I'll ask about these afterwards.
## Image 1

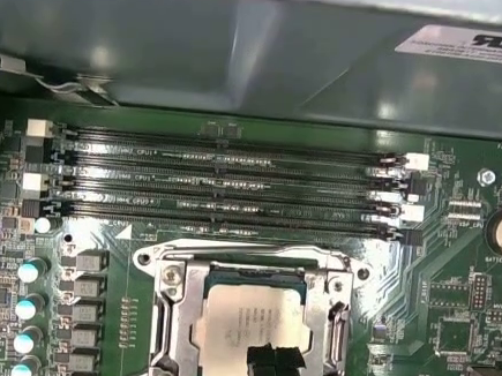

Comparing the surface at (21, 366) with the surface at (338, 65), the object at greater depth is the surface at (21, 366).
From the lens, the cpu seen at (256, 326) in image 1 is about 0.19 meters away.
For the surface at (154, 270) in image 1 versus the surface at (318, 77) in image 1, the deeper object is the surface at (154, 270) in image 1.
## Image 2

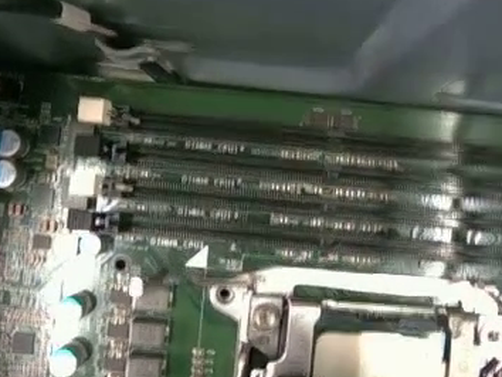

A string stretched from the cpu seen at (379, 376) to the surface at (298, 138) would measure 0.08 meters.
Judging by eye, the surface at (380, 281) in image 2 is 0.17 meters from the camera.
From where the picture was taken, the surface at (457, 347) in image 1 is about 0.21 meters away.
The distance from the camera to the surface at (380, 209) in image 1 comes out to 0.20 meters.
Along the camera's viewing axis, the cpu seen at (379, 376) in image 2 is 0.17 meters out.
